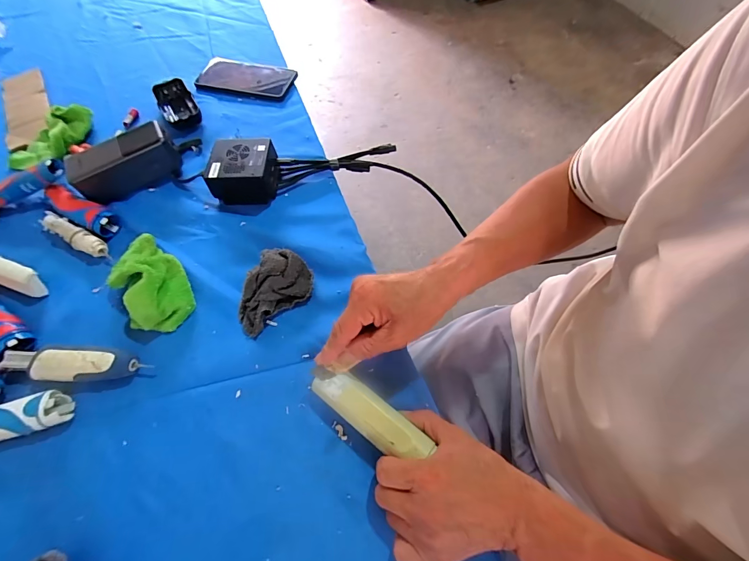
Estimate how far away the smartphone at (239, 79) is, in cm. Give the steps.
Edge pixels: (201, 72), (291, 86)
Actual size across the line of sight ≈ 15.7 cm
Size in the image = √((291 - 201)² + (86 - 72)²) = 91 px
Focal length ≈ 360 px
Depth = focal length × actual size / size in the image = 360 × 15.7 / 91 = 62.1 cm
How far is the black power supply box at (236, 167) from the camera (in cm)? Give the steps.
Edge pixels: (203, 171), (278, 171)
Actual size across the line of sight ≈ 10.0 cm
Size in the image = 278 - 203 = 75 px
Depth = focal length × actual size / size in the image = 360 × 10.0 / 75 = 48.0 cm
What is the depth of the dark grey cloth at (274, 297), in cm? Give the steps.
Edge pixels: (239, 320), (311, 270)
Actual size across the line of sight ≈ 9.6 cm
Size in the image = √((311 - 239)² + (320 - 270)²) = 88 px
Depth = focal length × actual size / size in the image = 360 × 9.6 / 88 = 39.3 cm
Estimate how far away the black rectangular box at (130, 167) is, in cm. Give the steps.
Edge pixels: (73, 187), (173, 143)
Actual size across the line of sight ≈ 15.0 cm
Size in the image = √((173 - 73)² + (187 - 143)²) = 109 px
Depth = focal length × actual size / size in the image = 360 × 15.0 / 109 = 49.5 cm
